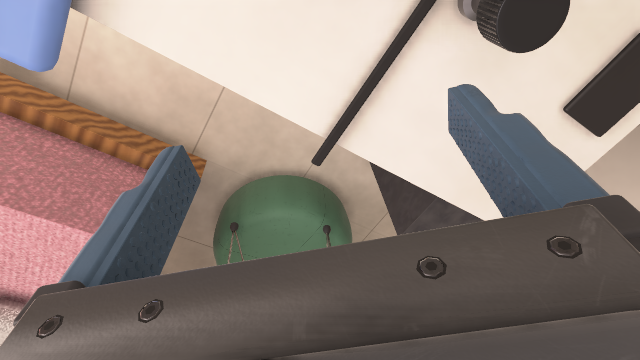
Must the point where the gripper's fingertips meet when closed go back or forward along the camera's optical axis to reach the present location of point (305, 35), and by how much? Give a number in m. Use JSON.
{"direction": "forward", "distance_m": 0.177}

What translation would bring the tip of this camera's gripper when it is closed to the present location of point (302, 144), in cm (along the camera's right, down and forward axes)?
(-6.1, -10.9, 112.6)

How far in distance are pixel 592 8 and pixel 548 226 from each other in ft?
1.288

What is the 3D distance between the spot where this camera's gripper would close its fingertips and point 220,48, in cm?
22.4

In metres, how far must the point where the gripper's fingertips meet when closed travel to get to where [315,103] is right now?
0.224

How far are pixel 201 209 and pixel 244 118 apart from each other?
17.18 inches

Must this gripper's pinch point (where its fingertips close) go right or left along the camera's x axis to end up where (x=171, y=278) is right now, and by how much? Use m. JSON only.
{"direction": "left", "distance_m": 0.027}

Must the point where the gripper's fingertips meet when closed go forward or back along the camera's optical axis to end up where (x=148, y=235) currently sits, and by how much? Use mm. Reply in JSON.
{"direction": "back", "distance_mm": 34}

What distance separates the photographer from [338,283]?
2.38 inches

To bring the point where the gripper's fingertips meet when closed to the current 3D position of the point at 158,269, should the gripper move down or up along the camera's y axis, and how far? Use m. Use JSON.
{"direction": "down", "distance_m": 0.048}

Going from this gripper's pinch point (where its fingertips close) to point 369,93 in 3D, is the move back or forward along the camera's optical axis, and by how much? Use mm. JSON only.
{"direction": "forward", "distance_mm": 204}

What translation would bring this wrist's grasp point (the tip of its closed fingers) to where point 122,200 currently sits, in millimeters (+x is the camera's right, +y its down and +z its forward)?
(-66, 25, -28)

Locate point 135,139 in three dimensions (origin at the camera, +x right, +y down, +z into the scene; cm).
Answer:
(-55.5, -12.2, 107.1)

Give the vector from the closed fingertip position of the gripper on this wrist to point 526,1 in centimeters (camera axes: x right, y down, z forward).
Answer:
(14.5, -10.5, 9.4)

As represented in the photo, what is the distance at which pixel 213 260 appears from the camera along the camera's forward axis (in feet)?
5.140

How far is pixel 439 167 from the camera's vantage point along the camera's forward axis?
0.427 meters

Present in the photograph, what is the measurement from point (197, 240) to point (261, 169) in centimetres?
45.0

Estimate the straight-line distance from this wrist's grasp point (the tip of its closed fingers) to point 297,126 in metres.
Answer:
1.100

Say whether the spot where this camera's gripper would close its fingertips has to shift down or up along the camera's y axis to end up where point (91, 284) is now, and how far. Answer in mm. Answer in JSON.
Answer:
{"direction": "down", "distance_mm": 46}

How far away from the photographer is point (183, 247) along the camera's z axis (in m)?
1.508
